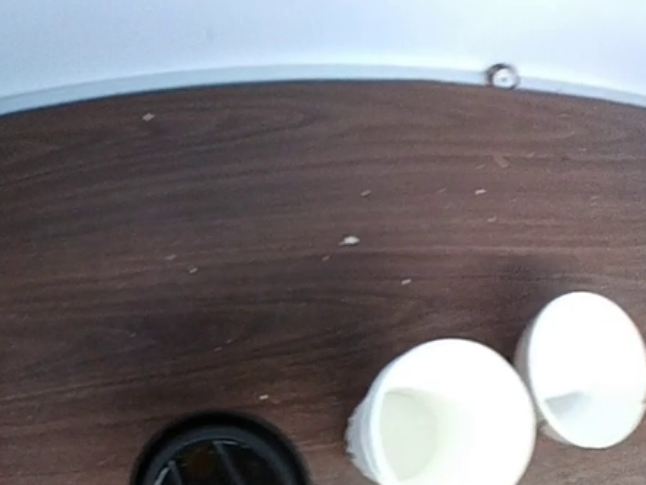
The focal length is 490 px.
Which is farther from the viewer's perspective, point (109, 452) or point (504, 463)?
point (109, 452)

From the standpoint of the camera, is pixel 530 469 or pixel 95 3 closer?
pixel 530 469

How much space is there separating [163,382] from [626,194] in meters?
0.51

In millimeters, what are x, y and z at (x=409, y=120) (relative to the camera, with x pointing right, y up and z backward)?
(84, 119, -463)

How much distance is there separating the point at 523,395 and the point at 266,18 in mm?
381

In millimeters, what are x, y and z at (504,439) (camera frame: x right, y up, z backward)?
(100, -104, -239)

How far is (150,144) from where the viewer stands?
0.41 metres

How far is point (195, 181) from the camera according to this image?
398 millimetres

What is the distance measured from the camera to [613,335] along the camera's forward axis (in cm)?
34.4

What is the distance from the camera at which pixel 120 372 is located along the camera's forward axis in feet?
1.06

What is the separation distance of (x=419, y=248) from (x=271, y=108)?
0.607 feet

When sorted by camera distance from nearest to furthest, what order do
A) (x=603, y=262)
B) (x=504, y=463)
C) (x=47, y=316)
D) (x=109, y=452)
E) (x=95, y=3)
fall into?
(x=504, y=463)
(x=109, y=452)
(x=47, y=316)
(x=95, y=3)
(x=603, y=262)

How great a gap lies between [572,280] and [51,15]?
530 millimetres

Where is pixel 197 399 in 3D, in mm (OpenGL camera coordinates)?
(-89, -110, -324)

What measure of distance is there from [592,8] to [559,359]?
1.242 ft

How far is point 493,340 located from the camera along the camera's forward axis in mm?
380

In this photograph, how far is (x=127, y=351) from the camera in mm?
330

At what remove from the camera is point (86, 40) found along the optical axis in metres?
0.40

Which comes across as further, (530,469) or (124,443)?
(530,469)

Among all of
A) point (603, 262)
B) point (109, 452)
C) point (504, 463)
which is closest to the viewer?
point (504, 463)

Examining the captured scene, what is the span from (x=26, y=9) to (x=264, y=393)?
384mm

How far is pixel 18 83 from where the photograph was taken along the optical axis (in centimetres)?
41.6

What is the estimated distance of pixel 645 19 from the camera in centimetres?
46.1
